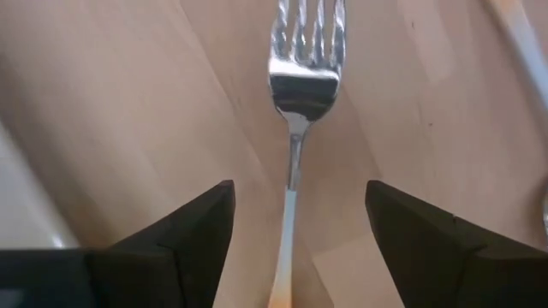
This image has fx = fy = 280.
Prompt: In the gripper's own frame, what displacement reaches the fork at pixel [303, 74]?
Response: Right 1 mm, up 47 mm, forward 15 mm.

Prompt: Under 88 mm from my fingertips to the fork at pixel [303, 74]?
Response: Yes.

